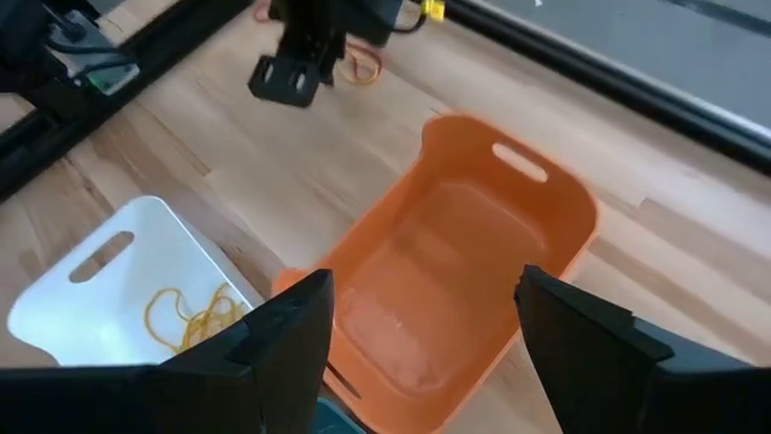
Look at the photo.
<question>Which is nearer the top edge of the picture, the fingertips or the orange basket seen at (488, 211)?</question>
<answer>The orange basket seen at (488, 211)</answer>
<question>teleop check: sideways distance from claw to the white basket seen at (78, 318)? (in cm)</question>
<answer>27.7 cm left</answer>
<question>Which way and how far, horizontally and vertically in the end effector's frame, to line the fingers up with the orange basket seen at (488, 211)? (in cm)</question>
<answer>7.1 cm right, 6.0 cm down</answer>
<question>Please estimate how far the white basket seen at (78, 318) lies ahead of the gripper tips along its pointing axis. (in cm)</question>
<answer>About 18.0 cm</answer>
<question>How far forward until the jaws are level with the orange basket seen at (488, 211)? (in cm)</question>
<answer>About 22.7 cm</answer>
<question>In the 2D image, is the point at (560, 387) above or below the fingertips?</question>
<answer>Below</answer>
